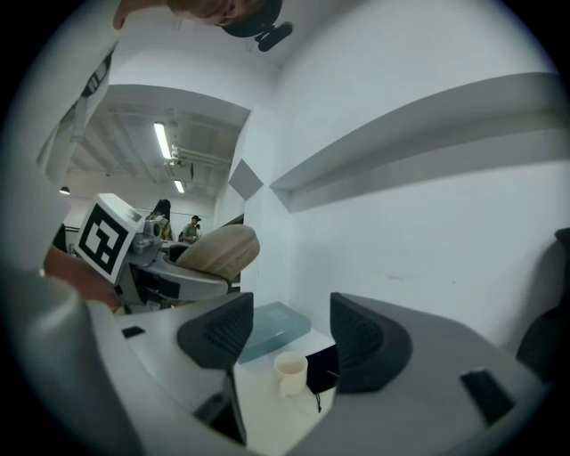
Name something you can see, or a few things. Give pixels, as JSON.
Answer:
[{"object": "white cup", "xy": [289, 371]}]

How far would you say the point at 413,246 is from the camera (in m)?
0.310

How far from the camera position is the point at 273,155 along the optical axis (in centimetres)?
77.1

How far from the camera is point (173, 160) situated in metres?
2.287

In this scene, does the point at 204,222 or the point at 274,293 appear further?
the point at 204,222

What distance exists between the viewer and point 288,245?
81.7 cm

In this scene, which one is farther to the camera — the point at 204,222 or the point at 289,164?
the point at 204,222

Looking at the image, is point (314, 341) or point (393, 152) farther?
point (314, 341)

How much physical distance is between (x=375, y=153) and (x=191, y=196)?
5.995 m

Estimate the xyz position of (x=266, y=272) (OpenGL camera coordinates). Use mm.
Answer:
(-129, -257, -731)

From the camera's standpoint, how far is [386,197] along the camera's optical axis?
0.387 metres

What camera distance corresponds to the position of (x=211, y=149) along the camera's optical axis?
2.536 metres

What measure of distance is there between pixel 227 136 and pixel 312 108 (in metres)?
2.527

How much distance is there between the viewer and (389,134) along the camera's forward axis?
306 mm

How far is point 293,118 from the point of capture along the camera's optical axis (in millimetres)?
622

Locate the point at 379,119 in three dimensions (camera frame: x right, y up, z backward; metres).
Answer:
(0.245, 0.293, -0.264)

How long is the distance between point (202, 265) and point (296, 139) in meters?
0.658

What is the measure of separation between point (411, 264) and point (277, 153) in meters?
0.817
